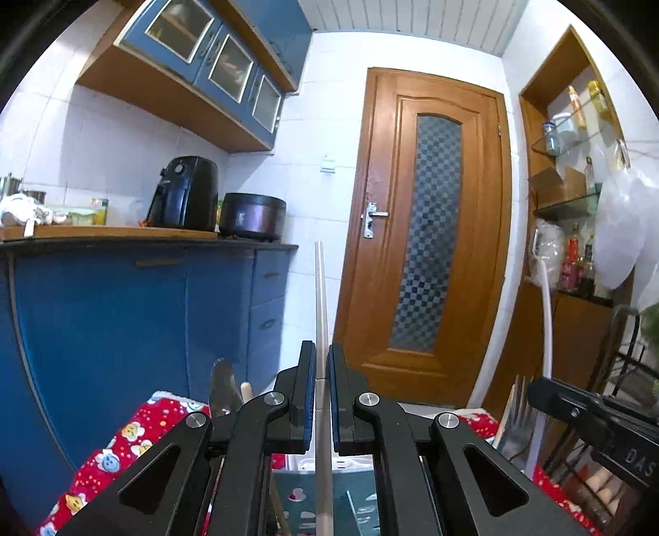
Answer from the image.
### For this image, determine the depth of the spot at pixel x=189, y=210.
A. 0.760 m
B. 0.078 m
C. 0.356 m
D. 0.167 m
A

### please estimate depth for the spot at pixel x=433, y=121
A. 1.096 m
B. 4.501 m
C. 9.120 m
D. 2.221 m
A

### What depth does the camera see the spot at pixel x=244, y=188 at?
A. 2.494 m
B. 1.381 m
B

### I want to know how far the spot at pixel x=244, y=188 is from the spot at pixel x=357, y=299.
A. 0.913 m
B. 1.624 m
A

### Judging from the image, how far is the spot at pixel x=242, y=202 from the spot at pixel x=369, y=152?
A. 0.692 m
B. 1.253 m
A

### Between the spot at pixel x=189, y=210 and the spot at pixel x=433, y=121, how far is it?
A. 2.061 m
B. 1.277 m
B

